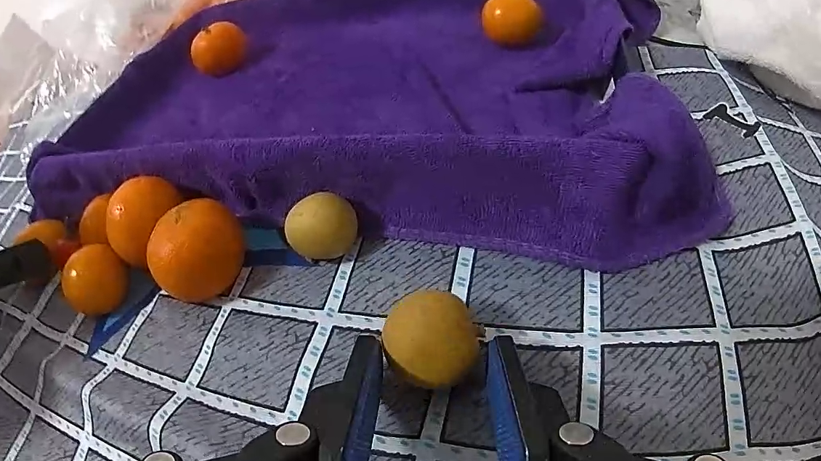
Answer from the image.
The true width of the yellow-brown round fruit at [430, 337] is 0.028 m.
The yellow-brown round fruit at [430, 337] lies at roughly 0.115 m from the camera.
